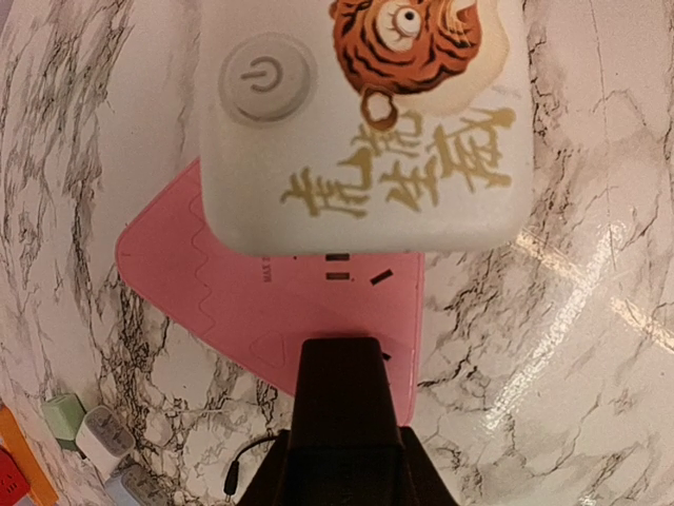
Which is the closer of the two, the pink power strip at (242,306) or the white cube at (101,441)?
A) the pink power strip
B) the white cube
A
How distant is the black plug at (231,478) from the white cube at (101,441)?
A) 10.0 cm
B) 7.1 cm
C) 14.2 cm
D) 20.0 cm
A
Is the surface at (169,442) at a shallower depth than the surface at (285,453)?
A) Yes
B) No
B
